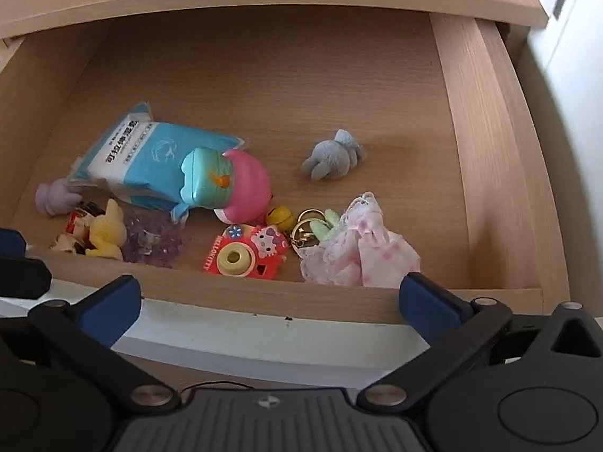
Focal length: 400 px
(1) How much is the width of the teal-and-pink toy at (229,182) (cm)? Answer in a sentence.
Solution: That'd be about 6.1cm.
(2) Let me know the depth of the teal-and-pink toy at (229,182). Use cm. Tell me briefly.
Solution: Looks like 26.1cm.
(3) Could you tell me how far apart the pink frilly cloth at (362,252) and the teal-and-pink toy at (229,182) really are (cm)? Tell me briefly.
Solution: About 10.4cm.
